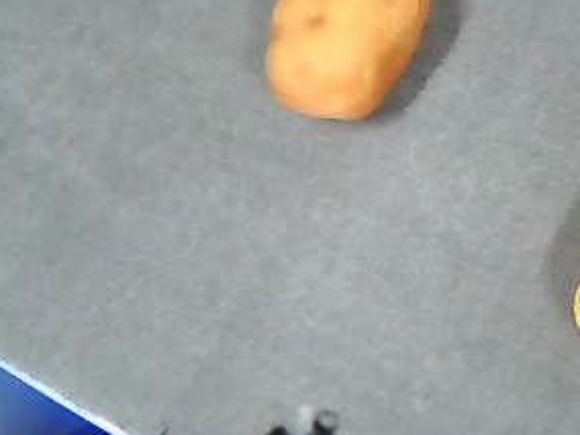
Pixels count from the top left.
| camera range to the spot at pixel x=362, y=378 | 39.1 cm |
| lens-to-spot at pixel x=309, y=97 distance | 39.7 cm |
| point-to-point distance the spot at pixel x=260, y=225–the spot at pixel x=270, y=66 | 7.2 cm |
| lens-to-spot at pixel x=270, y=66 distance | 40.2 cm |
